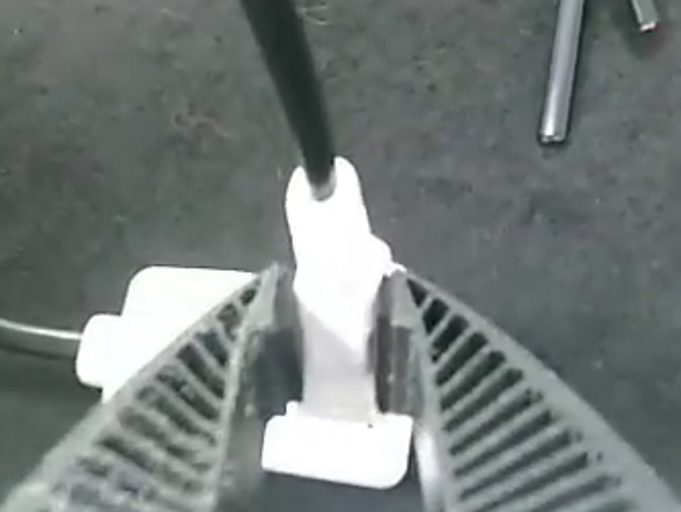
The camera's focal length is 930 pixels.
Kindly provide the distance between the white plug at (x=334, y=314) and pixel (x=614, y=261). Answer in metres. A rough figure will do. 0.06
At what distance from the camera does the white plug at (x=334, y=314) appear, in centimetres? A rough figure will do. 13
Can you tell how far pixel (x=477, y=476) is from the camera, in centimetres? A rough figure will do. 9
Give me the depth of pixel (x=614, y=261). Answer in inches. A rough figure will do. 7
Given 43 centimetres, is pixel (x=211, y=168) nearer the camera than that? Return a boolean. True
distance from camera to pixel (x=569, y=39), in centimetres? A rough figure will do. 17
